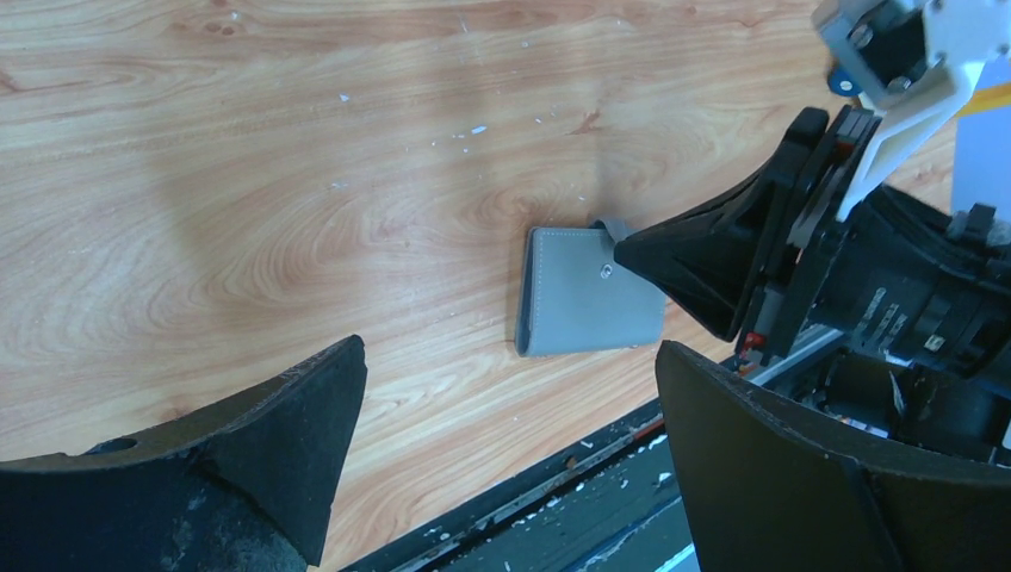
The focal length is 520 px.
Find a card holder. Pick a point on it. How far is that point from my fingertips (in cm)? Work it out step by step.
Where the fingertips would meet: at (509, 351), depth ≈ 14.9 cm
Card holder: at (591, 306), depth ≈ 31.9 cm
Forward = object depth − fingertip depth = 31.9 − 14.9 = 17.0 cm
Right of the fingertips ≈ 4.9 cm
Down from the fingertips ≈ -0.8 cm
Total distance = √(forward² + right² + down²) = √(17.0² + 4.9² + (-0.8)²) = 17.7 cm
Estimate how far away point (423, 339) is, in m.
0.28
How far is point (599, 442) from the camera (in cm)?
36.6
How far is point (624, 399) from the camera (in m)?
0.37
